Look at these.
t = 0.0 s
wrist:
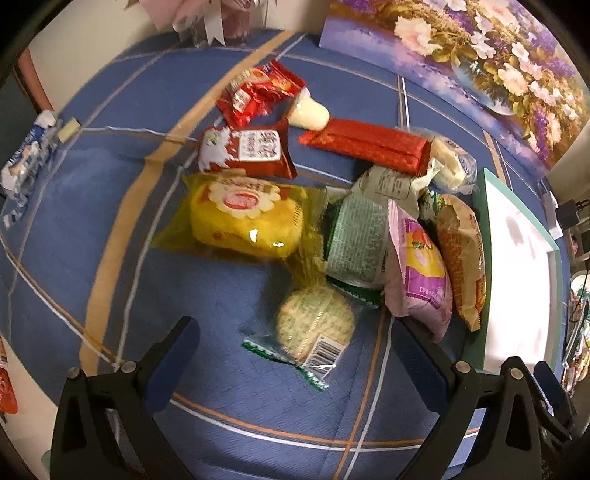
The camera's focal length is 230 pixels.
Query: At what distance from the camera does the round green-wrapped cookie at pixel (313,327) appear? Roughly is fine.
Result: 5 inches from the camera.
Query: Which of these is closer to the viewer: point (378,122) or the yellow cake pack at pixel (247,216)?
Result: The yellow cake pack at pixel (247,216) is nearer.
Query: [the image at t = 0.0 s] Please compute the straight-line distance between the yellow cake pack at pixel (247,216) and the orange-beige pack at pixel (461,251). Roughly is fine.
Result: Approximately 5 inches.
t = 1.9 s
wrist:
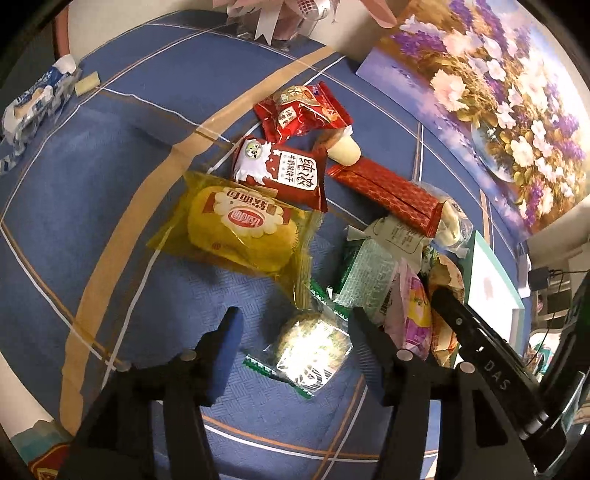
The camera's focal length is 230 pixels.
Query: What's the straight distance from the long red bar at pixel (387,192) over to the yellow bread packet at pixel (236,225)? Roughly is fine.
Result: Looks like 6 inches.
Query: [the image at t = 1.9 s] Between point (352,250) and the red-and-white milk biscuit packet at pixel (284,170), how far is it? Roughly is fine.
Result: Straight line: 3 inches.
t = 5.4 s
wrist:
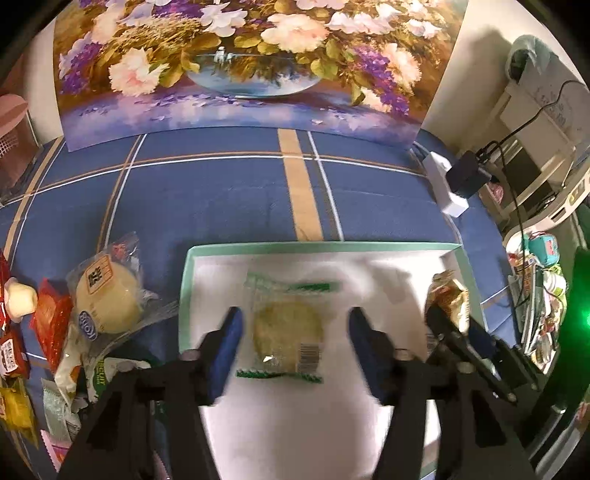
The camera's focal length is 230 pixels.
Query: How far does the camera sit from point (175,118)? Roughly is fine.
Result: 9 inches or so.
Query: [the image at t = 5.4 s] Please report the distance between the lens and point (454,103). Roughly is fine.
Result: That's 13 inches.
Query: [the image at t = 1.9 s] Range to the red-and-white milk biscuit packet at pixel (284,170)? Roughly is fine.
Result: 7 inches, roughly.
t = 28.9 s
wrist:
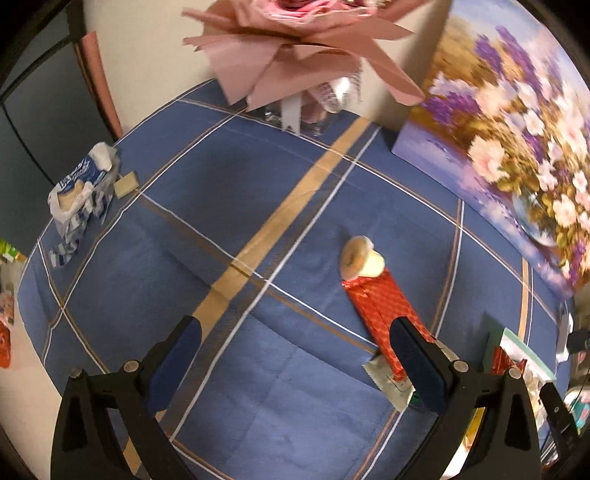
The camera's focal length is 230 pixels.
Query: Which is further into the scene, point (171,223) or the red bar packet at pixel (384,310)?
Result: Point (171,223), it's more distant.
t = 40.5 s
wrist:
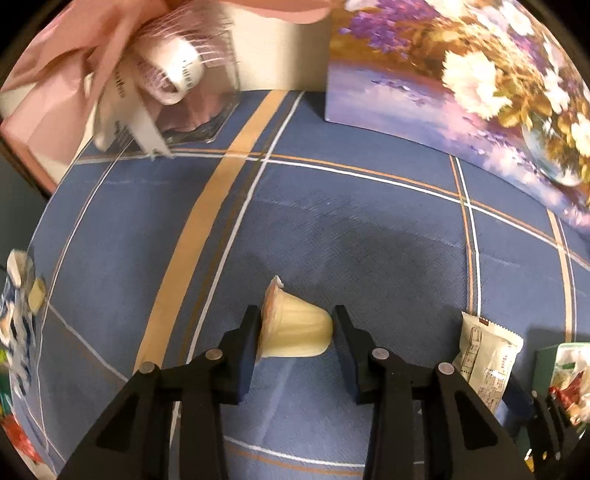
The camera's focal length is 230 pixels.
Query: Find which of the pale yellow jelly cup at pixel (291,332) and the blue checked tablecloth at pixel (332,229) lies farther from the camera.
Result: The blue checked tablecloth is deeper.
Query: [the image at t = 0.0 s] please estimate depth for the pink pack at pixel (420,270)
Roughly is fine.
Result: I'd estimate 4 inches.
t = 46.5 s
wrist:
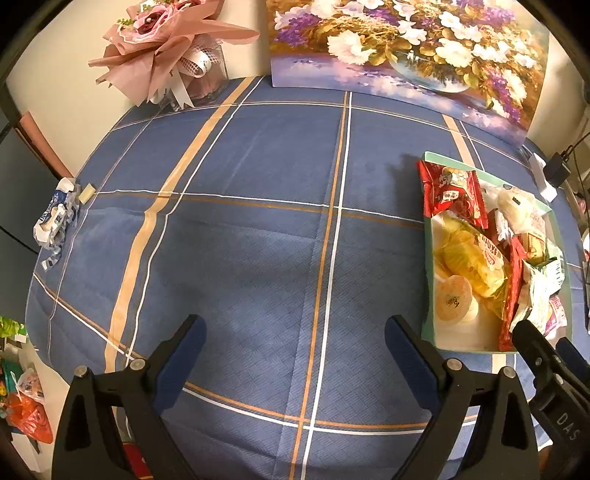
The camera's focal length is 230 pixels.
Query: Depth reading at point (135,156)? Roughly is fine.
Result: 13 inches.
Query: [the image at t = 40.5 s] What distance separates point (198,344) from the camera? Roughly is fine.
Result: That's 5 inches.
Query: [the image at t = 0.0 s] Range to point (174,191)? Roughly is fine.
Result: Close to 7 inches.
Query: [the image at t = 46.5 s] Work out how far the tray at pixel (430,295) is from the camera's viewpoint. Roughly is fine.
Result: It's roughly 7 inches from the lens.
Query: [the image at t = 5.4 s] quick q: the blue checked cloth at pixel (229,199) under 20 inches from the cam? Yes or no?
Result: yes
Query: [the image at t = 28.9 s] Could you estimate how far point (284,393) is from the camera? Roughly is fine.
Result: Somewhere near 7 inches.
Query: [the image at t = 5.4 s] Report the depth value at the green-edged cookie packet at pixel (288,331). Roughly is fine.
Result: It's 6 inches away.
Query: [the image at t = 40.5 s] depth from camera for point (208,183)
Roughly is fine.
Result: About 8 inches.
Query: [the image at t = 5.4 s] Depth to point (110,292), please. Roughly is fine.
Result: Maybe 4 inches.
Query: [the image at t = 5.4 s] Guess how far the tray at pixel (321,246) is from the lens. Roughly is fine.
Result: That's 7 inches.
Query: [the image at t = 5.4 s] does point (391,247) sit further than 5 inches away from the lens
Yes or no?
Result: yes
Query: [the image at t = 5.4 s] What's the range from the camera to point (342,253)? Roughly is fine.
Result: About 8 inches from the camera.
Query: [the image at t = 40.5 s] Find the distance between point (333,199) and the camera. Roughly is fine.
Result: Looks like 7 inches.
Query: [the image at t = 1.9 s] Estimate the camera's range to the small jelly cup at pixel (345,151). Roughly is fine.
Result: Maybe 8 inches.
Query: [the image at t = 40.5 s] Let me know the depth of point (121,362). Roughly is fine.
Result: 5 inches or so.
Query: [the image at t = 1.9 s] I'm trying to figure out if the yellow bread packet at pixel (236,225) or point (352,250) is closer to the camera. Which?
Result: Closer: the yellow bread packet at pixel (236,225)
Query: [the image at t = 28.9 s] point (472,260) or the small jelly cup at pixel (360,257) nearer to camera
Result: The small jelly cup at pixel (360,257) is closest.
